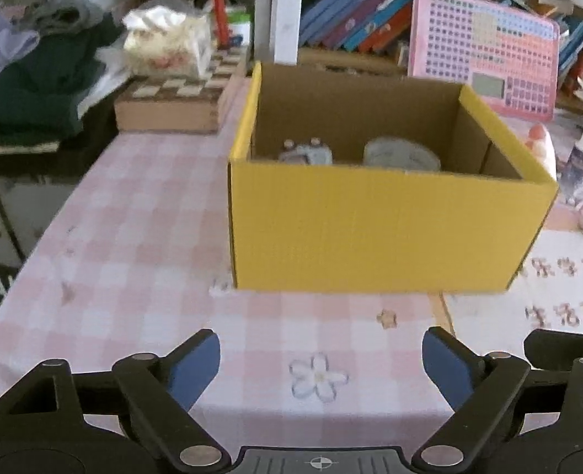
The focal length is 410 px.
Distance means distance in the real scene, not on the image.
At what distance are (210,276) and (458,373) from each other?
25.9cm

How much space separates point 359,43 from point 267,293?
1.943 ft

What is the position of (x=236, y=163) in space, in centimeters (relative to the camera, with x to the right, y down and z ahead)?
(-3.4, -4.5, 24.9)

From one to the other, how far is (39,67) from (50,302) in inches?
15.51

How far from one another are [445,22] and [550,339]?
665 millimetres

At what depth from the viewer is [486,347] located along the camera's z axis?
292mm

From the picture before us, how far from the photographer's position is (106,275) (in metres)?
0.328

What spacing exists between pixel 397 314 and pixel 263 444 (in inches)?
5.81

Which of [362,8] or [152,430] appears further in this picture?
[362,8]

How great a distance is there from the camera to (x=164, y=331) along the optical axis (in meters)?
0.292

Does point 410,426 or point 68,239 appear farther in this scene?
point 68,239

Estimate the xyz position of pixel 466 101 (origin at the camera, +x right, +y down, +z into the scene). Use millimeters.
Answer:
(191, -151, 409)

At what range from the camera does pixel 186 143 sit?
1.651ft

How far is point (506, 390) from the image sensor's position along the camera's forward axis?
0.247ft

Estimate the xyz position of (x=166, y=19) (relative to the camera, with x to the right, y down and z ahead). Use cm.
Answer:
(-18.7, -31.5, 52.5)

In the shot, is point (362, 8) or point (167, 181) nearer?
point (167, 181)

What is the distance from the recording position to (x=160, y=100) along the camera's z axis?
0.496 meters

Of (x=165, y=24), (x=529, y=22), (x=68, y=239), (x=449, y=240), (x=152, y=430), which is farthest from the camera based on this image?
(x=529, y=22)

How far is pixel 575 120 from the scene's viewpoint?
699 millimetres

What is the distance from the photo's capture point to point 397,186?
25.9cm

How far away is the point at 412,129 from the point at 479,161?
0.098 metres

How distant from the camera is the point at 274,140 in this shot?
1.528ft

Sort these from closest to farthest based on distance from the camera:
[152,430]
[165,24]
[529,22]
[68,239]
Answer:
1. [152,430]
2. [68,239]
3. [165,24]
4. [529,22]
